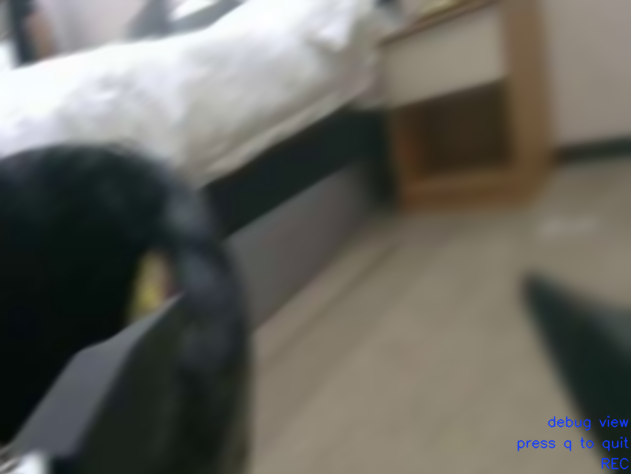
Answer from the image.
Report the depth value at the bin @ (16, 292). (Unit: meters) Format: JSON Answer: {"estimate_m": 0.33}
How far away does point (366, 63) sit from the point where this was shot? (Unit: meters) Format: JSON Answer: {"estimate_m": 1.34}
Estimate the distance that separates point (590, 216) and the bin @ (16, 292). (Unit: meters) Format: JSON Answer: {"estimate_m": 1.16}
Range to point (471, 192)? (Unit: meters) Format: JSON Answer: {"estimate_m": 1.36}
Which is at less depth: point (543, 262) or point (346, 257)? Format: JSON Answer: {"estimate": "point (543, 262)"}
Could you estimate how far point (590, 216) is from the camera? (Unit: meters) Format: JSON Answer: {"estimate_m": 1.08}
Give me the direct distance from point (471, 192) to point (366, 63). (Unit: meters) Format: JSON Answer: {"estimate_m": 0.43}
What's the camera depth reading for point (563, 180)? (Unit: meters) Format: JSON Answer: {"estimate_m": 1.34}
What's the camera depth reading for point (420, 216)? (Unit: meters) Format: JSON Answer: {"estimate_m": 1.46}
